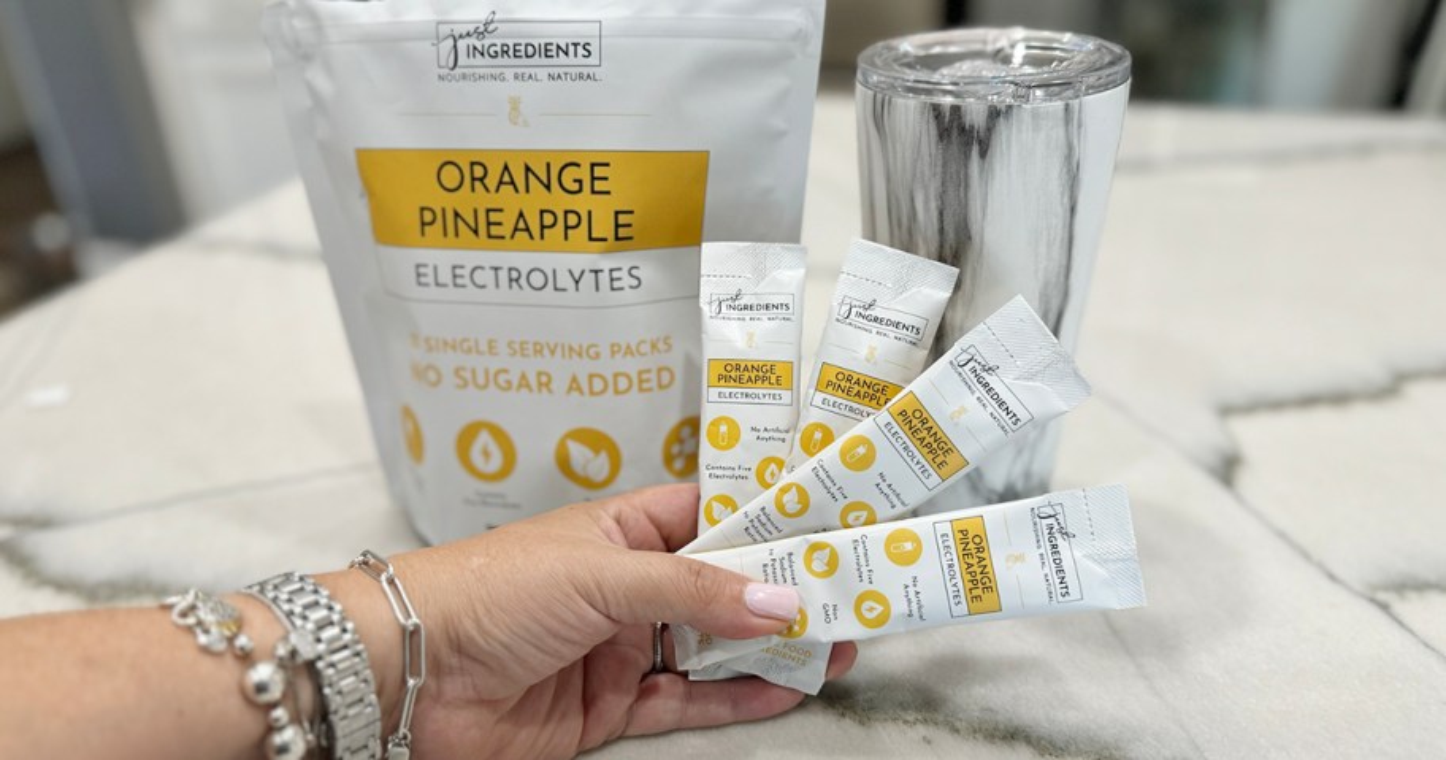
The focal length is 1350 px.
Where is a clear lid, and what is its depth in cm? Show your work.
Pixel: (994, 65)
Endpoints: (858, 69), (1128, 65)
Size in the image = sqrt((1128 - 858)^2 + (69 - 65)^2) = 270 px
Physical size ≈ 8.4 cm
Depth = focal length * physical size / size in the image = 1350 * 8.4 / 270 = 42.0 cm
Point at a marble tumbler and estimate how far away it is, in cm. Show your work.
Pixel: (996, 186)
Endpoints: (982, 29), (1015, 495)
Size in the image = sqrt((1015 - 982)^2 + (495 - 29)^2) = 467 px
Physical size ≈ 14.3 cm
Depth = focal length * physical size / size in the image = 1350 * 14.3 / 467 = 41.3 cm
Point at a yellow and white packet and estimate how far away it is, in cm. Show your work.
Pixel: (934, 575)
Endpoints: (674, 632), (1134, 537)
Size in the image = sqrt((1134 - 674)^2 + (632 - 537)^2) = 470 px
Physical size ≈ 13.4 cm
Depth = focal length * physical size / size in the image = 1350 * 13.4 / 470 = 38.5 cm
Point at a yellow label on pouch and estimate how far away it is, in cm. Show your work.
Pixel: (535, 200)
Endpoints: (367, 197), (703, 200)
Size in the image = sqrt((703 - 367)^2 + (200 - 197)^2) = 336 px
Physical size ≈ 10.9 cm
Depth = focal length * physical size / size in the image = 1350 * 10.9 / 336 = 43.8 cm
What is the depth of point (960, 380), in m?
0.39
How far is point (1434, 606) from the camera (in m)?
0.45
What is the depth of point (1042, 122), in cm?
39.6
